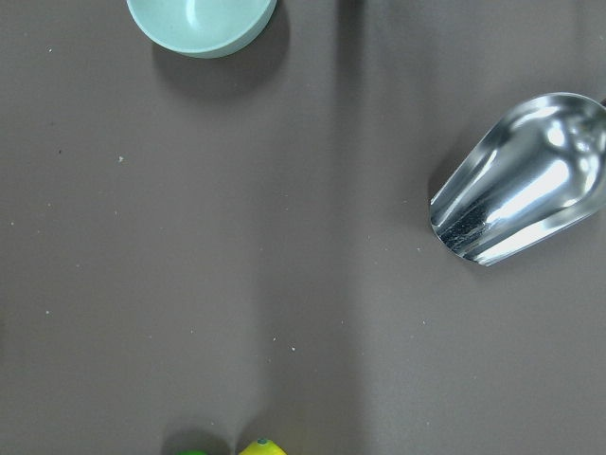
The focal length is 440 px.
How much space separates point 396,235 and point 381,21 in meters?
0.189

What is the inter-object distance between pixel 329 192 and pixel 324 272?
0.235ft

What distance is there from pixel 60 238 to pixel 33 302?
0.073 metres

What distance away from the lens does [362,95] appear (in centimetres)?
38.7

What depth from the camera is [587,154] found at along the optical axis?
330 mm

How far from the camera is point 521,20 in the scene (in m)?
0.364

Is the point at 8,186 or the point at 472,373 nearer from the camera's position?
the point at 472,373

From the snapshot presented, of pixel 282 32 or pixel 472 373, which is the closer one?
pixel 472 373

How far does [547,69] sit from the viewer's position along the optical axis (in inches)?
14.19

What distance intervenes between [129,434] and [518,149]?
1.434 feet

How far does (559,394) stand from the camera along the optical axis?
0.358 meters

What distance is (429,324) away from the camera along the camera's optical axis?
37.7 cm

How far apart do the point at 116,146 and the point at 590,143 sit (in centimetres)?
41.2

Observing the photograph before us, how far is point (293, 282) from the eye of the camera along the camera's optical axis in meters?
0.398

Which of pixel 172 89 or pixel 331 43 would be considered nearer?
pixel 331 43

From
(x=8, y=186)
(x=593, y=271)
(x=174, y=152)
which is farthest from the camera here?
(x=8, y=186)

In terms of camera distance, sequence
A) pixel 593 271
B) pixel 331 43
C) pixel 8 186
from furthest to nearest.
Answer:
pixel 8 186 → pixel 331 43 → pixel 593 271

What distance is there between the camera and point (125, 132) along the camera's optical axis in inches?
16.86

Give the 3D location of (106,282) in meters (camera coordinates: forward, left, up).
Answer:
(0.431, 0.195, -0.056)

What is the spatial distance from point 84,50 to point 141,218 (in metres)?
0.179

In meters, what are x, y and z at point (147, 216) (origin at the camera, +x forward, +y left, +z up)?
(0.424, 0.152, 0.009)

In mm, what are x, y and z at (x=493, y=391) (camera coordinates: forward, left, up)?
(367, -159, -138)

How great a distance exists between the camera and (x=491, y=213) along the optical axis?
0.350 meters
